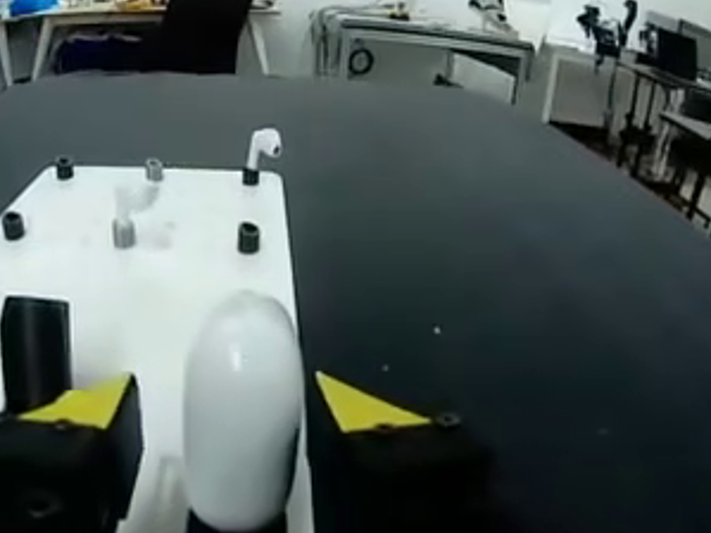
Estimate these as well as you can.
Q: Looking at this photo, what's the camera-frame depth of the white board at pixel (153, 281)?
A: About 20.5 centimetres.
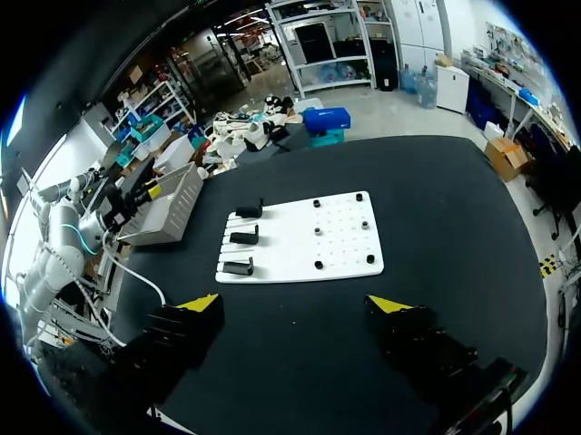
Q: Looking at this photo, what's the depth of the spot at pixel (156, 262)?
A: About 43.8 centimetres.
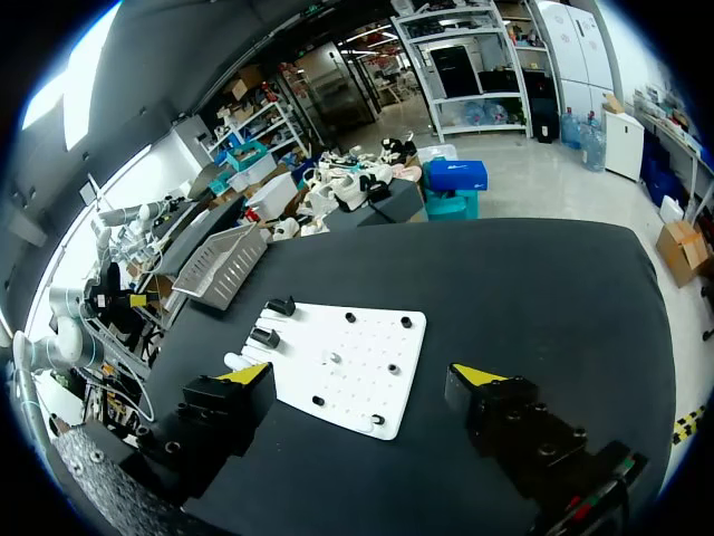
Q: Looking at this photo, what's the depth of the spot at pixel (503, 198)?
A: About 148.3 centimetres.
